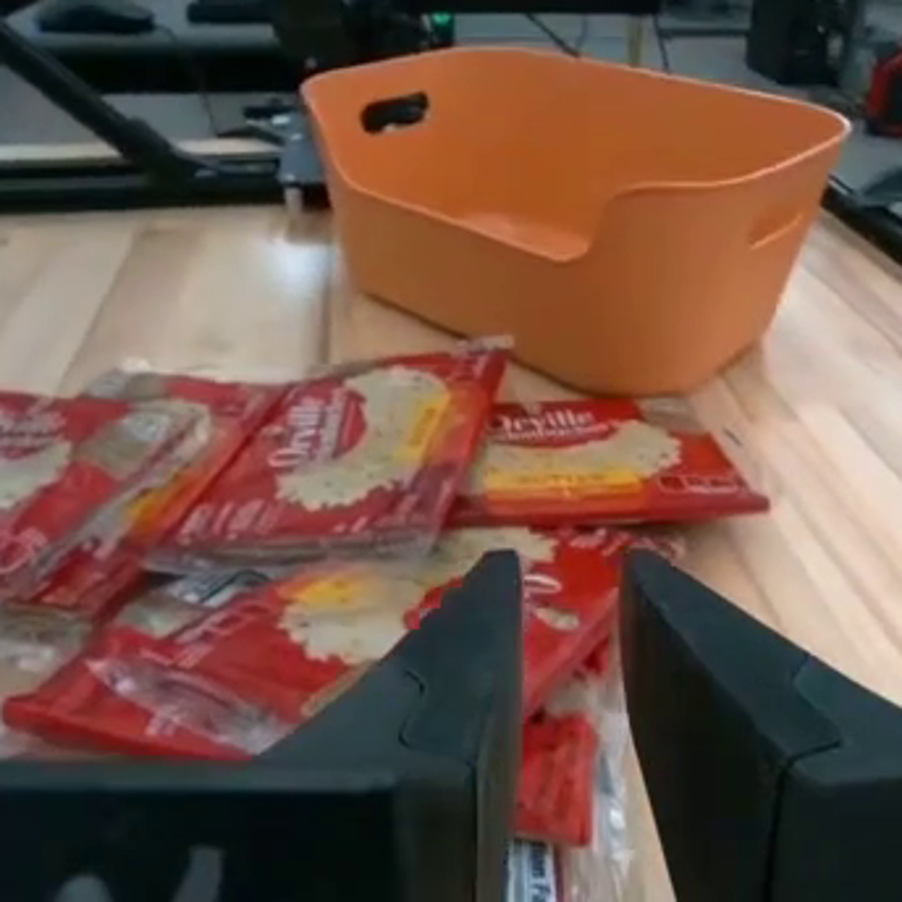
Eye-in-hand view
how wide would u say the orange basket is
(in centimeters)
25.5 cm
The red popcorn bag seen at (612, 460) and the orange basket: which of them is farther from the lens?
The orange basket
